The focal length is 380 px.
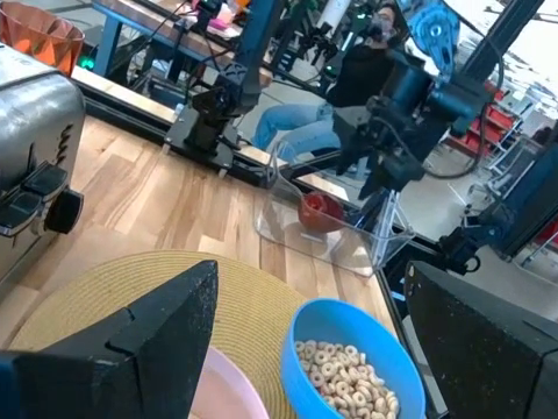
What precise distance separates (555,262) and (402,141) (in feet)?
17.269

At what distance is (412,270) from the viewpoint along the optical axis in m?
0.103

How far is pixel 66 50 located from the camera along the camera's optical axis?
46.3 centimetres

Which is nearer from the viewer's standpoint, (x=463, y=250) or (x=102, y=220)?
(x=102, y=220)

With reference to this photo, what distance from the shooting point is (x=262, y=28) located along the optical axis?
23.37 inches

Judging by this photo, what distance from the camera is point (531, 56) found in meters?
4.587

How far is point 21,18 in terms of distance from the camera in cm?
46.2

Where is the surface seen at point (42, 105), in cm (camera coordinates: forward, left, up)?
(26.6, 16.7, 7.4)

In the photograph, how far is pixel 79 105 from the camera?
1.052ft

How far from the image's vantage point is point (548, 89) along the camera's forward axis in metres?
4.533

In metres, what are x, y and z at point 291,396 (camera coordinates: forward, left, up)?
(0.342, -0.011, -0.171)

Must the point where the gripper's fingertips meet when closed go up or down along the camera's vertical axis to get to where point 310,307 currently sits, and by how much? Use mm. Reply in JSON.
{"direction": "down", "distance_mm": 87}

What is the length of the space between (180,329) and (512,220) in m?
0.862

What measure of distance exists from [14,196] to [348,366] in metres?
0.337

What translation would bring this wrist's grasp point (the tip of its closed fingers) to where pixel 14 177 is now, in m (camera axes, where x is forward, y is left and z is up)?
(0.139, 0.186, 0.041)

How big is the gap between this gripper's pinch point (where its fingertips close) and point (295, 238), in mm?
520

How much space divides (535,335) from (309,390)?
0.282 meters

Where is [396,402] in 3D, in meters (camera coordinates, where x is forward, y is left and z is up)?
(0.380, -0.121, -0.197)

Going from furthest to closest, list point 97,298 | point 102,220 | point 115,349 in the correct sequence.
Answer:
1. point 102,220
2. point 97,298
3. point 115,349

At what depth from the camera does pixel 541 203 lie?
11.377ft

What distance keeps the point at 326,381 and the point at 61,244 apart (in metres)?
0.313

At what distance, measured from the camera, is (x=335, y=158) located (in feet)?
2.315

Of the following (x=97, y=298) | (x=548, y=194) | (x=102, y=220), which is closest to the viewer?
(x=97, y=298)

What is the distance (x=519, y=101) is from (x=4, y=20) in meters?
5.579

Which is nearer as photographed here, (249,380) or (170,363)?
(170,363)

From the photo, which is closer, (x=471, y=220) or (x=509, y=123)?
(x=471, y=220)

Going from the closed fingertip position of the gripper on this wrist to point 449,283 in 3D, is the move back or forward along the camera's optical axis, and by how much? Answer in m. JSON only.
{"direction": "back", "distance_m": 0.021}
